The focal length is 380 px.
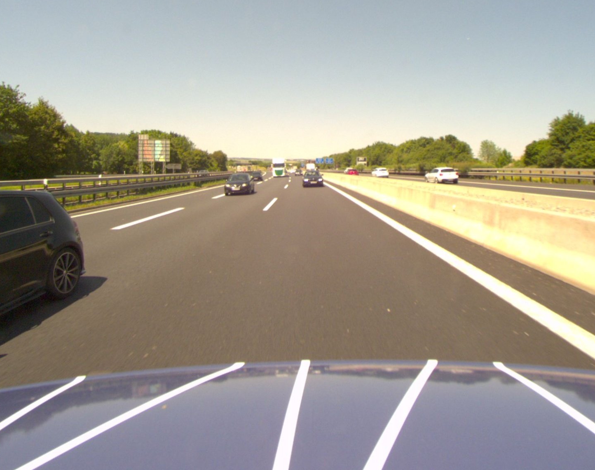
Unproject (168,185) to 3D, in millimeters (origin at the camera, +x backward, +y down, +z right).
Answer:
(-30512, -4162, -10496)

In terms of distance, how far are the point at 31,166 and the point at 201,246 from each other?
51876 millimetres

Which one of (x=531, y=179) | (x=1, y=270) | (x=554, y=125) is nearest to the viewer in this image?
(x=1, y=270)

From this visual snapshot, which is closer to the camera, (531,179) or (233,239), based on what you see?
(233,239)

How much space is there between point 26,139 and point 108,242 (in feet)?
149

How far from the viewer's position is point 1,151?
4374cm

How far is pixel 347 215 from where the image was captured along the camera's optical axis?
13086mm

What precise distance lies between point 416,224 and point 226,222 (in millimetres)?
5985

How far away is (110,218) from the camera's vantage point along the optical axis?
15.0m

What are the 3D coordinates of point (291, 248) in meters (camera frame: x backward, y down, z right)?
(-8.05, 0.24, -0.12)

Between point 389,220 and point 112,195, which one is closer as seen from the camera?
point 389,220

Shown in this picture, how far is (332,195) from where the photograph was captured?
22441mm

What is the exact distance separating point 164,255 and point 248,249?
1.70 m

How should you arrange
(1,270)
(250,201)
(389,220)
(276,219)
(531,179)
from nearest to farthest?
(1,270), (389,220), (276,219), (250,201), (531,179)

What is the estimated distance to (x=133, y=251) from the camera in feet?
28.1

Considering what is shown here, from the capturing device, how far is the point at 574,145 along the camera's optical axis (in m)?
58.4

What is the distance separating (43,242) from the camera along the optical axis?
4.56 metres

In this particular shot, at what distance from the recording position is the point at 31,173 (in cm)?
4781

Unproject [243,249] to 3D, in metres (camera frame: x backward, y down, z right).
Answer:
(-8.26, 0.27, -1.15)

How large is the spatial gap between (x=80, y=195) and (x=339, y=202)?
12722mm

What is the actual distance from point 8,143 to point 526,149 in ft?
266

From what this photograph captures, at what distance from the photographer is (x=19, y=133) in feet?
150

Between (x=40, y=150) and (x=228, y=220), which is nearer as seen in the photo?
(x=228, y=220)
